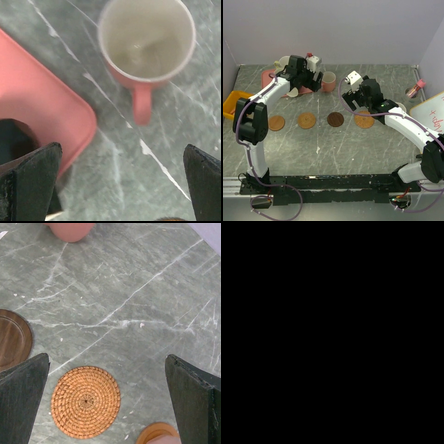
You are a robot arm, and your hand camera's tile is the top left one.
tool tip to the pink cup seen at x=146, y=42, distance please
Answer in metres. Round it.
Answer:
Close to 0.18 metres.
